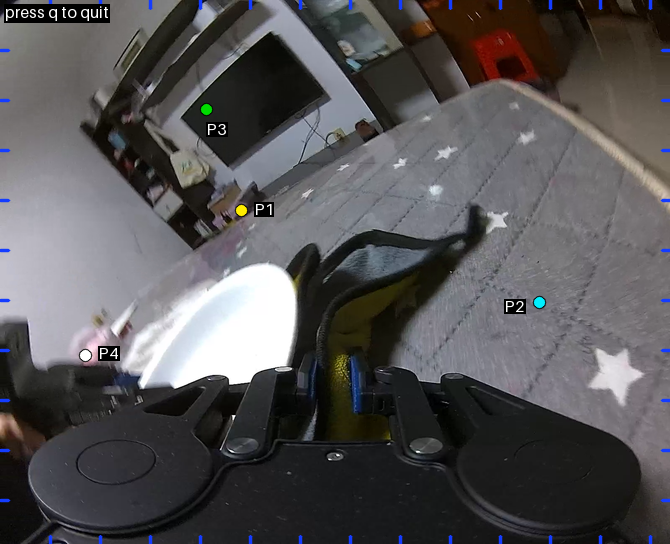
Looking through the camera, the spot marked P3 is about 2.1 m away.
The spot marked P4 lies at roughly 0.6 m from the camera.
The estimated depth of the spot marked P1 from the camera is 2.4 m.
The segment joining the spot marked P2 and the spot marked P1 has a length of 2.5 m.
